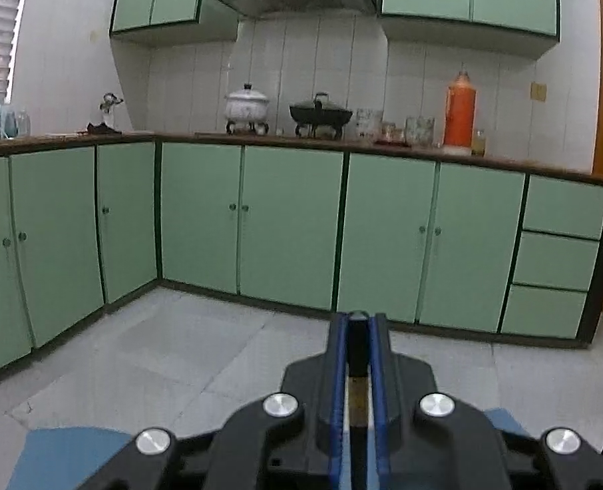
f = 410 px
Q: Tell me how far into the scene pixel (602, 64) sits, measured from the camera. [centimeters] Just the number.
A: 160.4
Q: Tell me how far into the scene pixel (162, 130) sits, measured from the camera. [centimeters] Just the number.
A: 251.7
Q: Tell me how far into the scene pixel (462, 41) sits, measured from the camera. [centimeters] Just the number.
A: 171.6
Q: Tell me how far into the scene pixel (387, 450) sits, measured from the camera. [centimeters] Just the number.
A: 7.1
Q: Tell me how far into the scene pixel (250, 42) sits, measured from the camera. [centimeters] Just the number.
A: 220.6
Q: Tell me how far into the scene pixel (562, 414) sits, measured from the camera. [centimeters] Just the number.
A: 112.0
